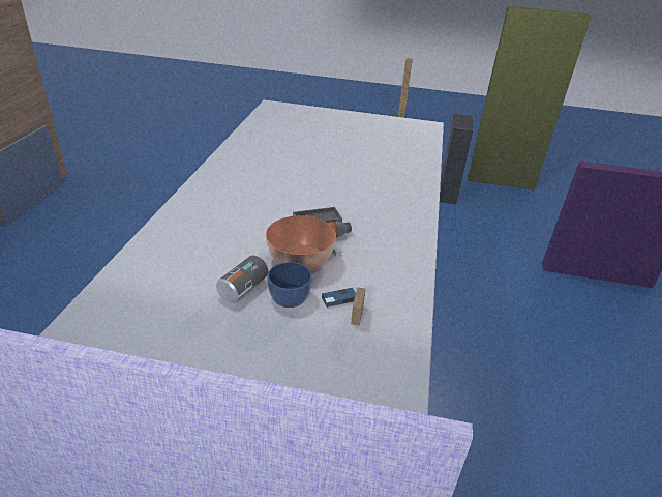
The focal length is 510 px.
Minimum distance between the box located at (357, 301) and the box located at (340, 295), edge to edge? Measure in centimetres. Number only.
0.9
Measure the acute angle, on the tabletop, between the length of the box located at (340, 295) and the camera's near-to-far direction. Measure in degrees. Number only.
67
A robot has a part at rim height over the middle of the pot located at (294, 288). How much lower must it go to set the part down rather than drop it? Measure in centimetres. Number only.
5.9
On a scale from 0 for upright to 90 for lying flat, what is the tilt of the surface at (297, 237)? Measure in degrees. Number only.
23
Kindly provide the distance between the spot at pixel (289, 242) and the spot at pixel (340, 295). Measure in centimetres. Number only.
25.5
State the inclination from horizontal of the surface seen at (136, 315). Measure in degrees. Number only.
0
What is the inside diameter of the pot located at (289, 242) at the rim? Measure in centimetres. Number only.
17.7
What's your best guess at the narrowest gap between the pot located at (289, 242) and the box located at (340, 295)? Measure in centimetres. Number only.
8.1
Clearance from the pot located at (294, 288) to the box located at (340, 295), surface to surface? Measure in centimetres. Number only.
3.0
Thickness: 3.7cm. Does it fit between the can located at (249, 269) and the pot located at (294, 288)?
no
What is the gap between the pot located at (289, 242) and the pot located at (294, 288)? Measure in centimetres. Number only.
0.8
